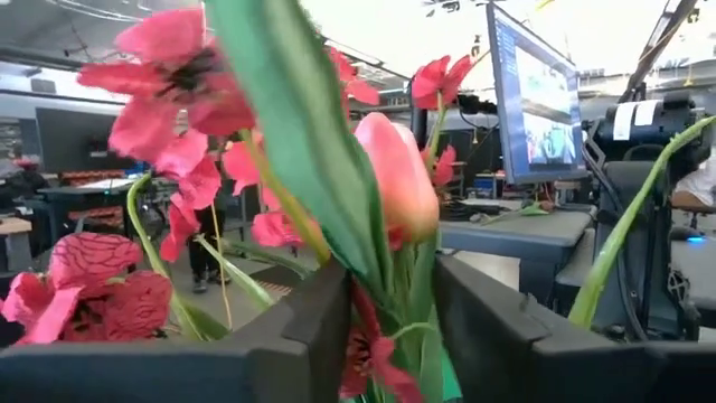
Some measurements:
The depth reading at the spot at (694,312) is 434 millimeters.
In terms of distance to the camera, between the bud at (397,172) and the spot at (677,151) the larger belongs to the spot at (677,151).
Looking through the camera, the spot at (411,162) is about 113 millimeters away.
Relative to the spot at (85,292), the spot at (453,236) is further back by 821 millimeters.
